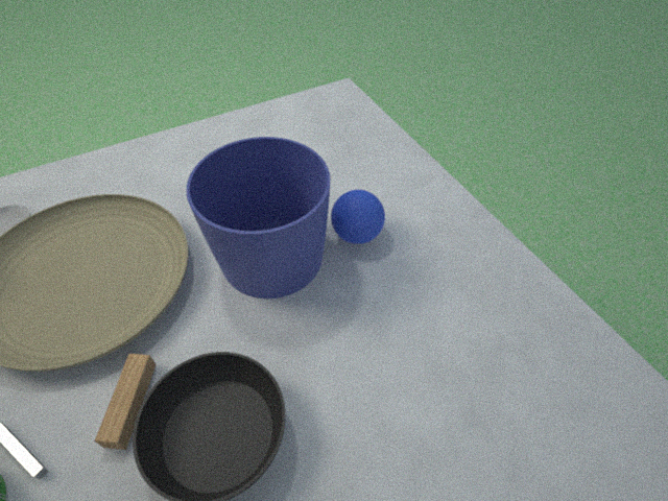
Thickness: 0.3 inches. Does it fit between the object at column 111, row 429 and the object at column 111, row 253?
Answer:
yes
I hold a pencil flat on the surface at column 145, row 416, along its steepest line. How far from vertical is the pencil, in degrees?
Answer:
roughly 14°
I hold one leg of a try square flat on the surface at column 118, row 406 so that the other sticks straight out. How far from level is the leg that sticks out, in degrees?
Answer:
roughly 90°
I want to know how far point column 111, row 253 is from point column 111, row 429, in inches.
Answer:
roughly 9.2 inches
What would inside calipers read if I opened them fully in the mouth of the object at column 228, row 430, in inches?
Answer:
roughly 4.9 inches
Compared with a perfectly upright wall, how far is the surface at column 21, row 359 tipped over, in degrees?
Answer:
roughly 63°
